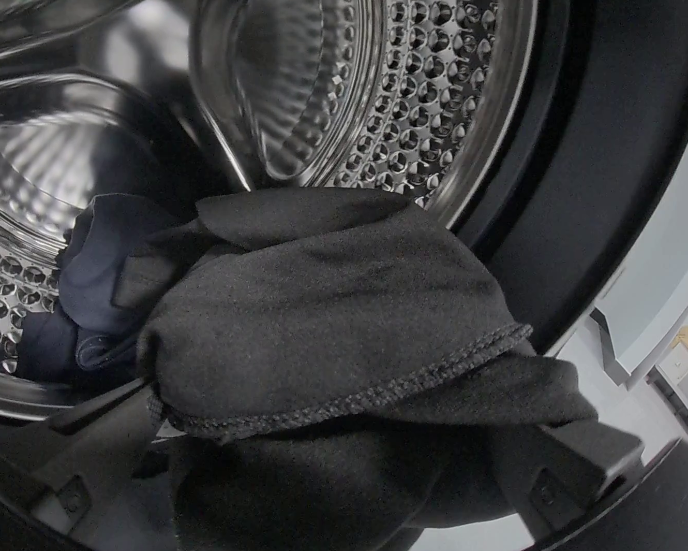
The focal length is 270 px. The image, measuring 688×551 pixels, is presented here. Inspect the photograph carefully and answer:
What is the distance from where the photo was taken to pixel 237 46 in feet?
0.557

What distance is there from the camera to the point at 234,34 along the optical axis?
0.522 ft

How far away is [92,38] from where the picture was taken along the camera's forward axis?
98 mm

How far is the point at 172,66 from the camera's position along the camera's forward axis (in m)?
0.149

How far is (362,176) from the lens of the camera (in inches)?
11.53

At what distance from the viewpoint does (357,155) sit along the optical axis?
0.294 metres
